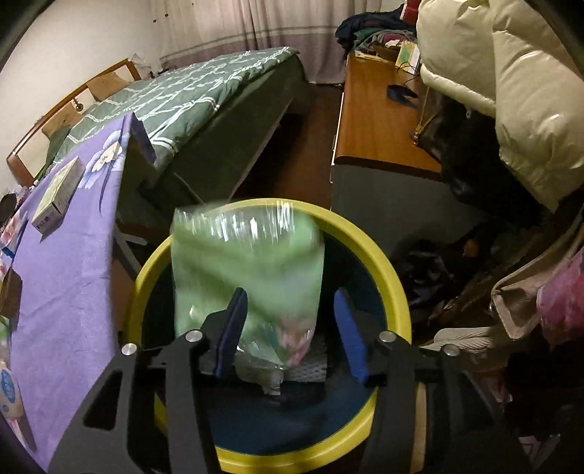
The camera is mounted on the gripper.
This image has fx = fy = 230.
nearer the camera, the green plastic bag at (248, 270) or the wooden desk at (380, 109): The green plastic bag
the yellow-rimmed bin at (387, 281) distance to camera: 15.4 cm
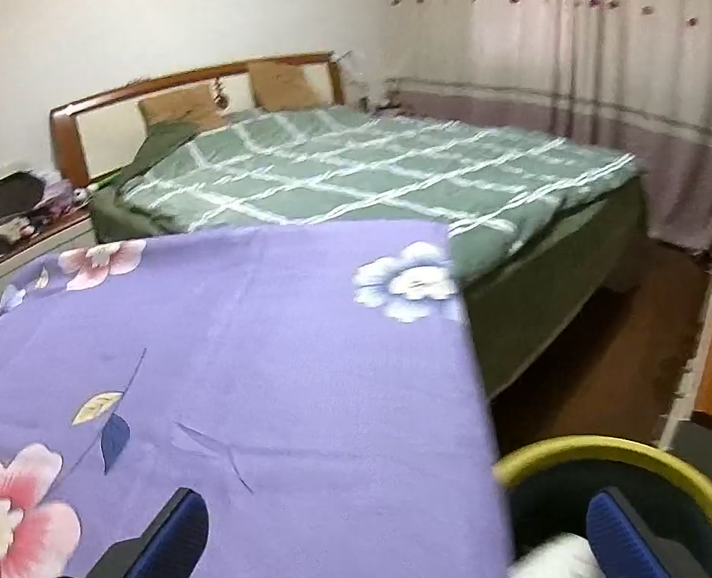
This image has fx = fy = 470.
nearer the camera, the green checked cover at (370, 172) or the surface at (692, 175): The green checked cover at (370, 172)
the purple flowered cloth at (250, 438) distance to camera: 30.2 cm
